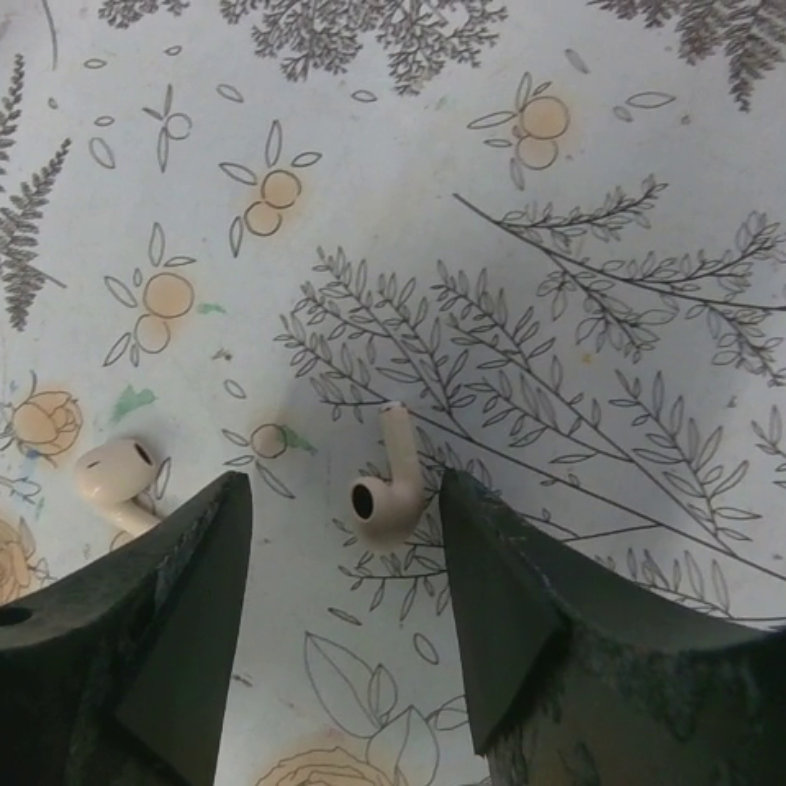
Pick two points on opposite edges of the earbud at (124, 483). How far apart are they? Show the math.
Real size ≈ 1.6 cm
Edge pixels: (98, 510), (149, 459)
Size in the image = sqrt((149 - 98)^2 + (510 - 459)^2) = 72 px
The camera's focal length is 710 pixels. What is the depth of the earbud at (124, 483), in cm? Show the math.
Depth = focal length * real size / size in the image = 710 * 1.6 / 72 = 15.8 cm
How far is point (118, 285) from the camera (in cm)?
17.3
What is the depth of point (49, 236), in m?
0.177
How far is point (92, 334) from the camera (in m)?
0.173
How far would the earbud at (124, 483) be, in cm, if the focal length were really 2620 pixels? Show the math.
Depth = focal length * real size / size in the image = 2620 * 1.6 / 72 = 58.2 cm
